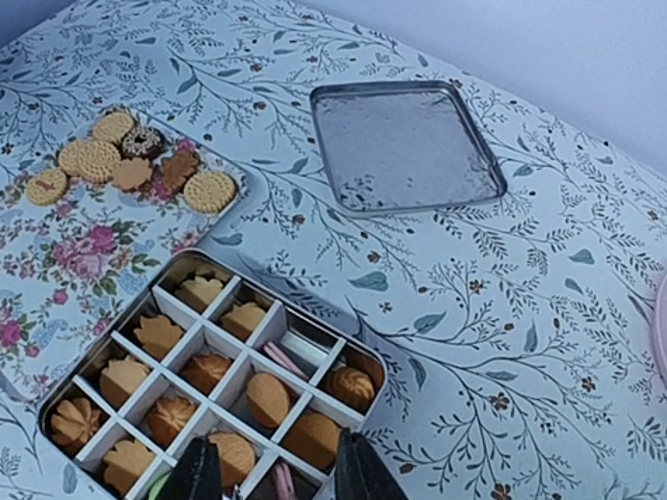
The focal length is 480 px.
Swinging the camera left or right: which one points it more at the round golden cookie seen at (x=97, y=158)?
left

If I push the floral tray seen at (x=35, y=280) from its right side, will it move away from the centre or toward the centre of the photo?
away from the centre

